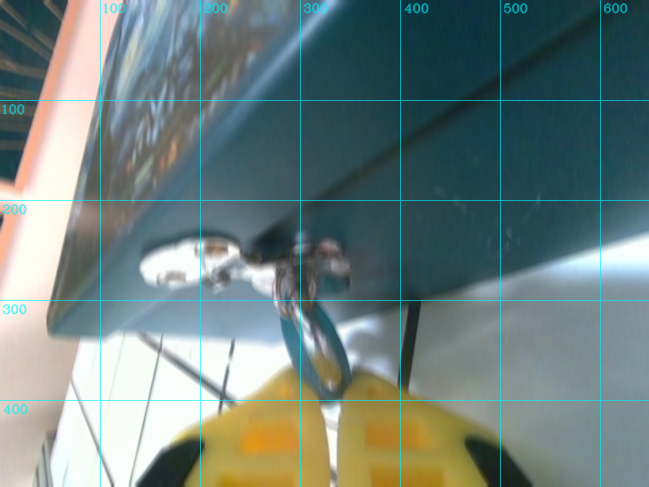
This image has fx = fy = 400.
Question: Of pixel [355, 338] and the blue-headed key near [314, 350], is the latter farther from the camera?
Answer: no

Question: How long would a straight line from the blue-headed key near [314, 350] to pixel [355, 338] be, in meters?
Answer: 0.051 meters

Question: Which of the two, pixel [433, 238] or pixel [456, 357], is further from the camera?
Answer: pixel [456, 357]

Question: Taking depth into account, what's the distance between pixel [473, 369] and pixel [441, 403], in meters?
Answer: 0.012 meters

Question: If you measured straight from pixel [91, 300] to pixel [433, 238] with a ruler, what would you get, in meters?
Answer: 0.066 meters

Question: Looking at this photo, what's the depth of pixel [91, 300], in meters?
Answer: 0.077 meters

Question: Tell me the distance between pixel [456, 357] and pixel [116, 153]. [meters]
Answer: 0.086 meters

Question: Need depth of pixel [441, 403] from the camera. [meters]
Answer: 0.095 meters

